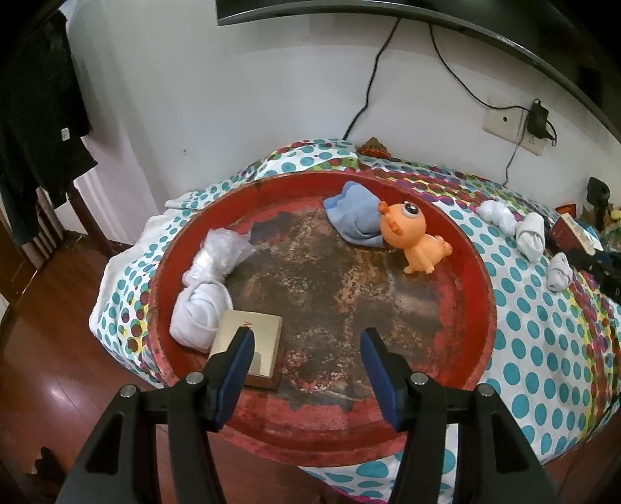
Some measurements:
camera depth of point (127,132): 21.0 in
camera depth of point (142,128): 20.4 in
camera depth of point (466,396): 2.5 in
camera depth of point (289,254): 10.1 in
